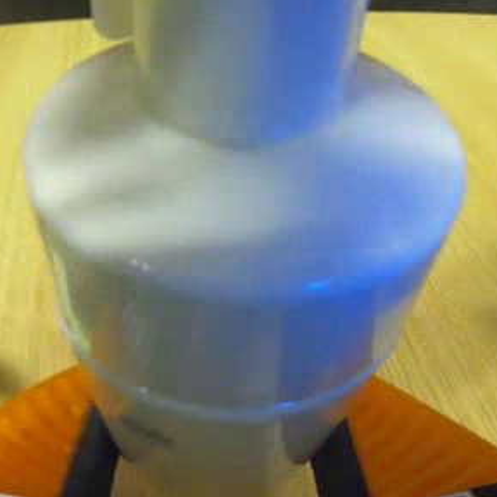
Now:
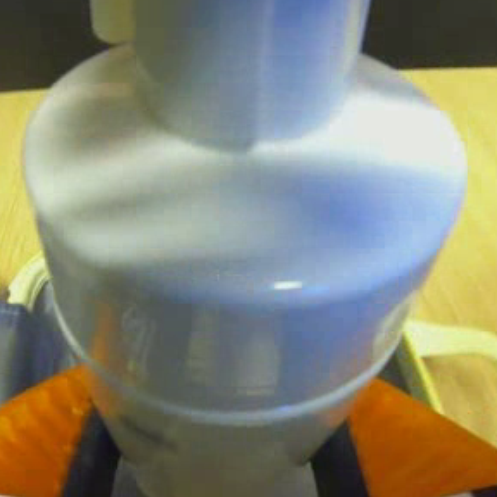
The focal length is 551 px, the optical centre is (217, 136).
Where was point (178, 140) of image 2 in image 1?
moved
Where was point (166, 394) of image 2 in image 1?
on the gripper
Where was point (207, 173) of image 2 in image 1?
moved
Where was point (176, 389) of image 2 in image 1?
on the gripper
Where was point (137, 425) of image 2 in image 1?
on the gripper
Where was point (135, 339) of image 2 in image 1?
on the gripper
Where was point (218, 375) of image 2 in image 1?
on the gripper
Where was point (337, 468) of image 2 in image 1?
on the gripper
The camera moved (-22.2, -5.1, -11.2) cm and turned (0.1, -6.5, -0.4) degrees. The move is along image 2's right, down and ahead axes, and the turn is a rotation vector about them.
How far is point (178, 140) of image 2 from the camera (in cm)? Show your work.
In image 1: it moved, so can't triangulate
Depth ~ 6.7 cm
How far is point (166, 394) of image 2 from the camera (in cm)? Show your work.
In image 1: it moves with the camera, so can't triangulate
Depth ~ 7.2 cm
